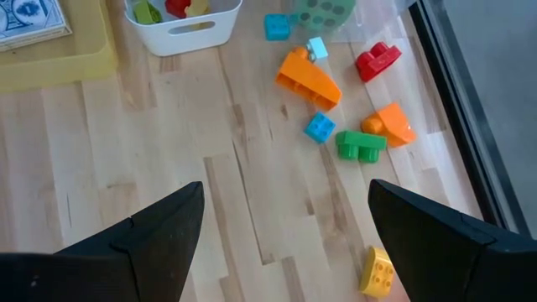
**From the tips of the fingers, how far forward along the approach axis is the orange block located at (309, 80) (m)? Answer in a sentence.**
Along the tool axis, the orange block located at (309, 80) sits beyond the tool tip by 0.296 meters.

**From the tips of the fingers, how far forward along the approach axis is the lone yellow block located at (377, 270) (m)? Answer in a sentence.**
Along the tool axis, the lone yellow block located at (377, 270) sits beyond the tool tip by 0.185 meters.

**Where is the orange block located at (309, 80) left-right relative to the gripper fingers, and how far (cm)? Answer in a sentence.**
The left/right gap between the gripper fingers and the orange block located at (309, 80) measures 4.8 centimeters right.

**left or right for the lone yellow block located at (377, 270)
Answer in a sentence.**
The side of the gripper that the lone yellow block located at (377, 270) is on is the right.

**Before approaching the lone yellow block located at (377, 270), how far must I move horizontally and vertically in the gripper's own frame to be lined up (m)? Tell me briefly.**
The gripper should go 0.136 meters right and 0.222 meters down.

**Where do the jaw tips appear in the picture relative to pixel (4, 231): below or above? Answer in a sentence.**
The jaw tips appear above pixel (4, 231) in the picture.

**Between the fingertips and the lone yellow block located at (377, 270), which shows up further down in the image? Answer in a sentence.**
In the image, the lone yellow block located at (377, 270) appears further down.

